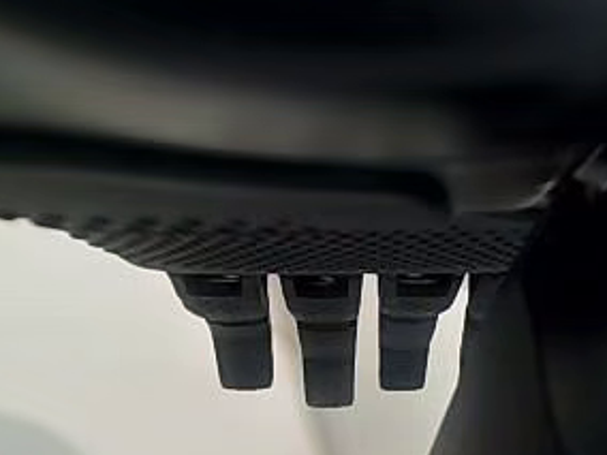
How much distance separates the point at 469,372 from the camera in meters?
0.083

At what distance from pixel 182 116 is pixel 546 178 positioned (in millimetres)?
37

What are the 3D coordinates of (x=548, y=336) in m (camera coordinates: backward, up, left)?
(-0.069, -0.012, -0.028)

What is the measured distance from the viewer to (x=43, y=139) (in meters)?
0.068

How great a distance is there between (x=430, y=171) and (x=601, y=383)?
0.028m

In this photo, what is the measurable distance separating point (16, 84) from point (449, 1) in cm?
3.8

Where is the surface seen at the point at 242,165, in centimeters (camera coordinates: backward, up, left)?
(-6.5, 0.6, 0.6)

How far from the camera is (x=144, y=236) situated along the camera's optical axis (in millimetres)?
83

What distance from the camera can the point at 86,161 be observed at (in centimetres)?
6.9

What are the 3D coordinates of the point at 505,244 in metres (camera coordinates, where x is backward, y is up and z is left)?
(-0.086, -0.002, -0.027)

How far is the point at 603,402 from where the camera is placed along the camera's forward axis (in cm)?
6.2

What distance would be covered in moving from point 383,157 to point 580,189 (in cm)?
2.3

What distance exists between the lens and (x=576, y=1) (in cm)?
5.3

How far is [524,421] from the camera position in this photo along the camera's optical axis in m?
0.071

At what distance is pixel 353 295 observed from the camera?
0.131 m

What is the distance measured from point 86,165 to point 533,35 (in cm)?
4.4

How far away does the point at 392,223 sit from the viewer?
3.02 inches
